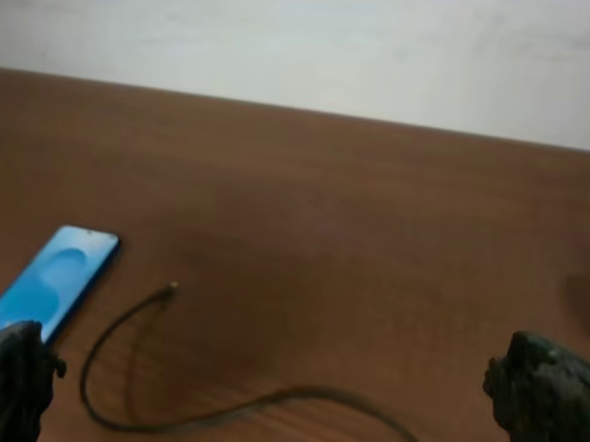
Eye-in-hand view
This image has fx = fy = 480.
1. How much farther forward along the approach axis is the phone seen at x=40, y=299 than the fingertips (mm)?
281 mm
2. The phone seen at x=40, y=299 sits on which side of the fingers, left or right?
left
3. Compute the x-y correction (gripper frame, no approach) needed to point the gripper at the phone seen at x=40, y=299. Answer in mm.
222 mm to the left / 218 mm down
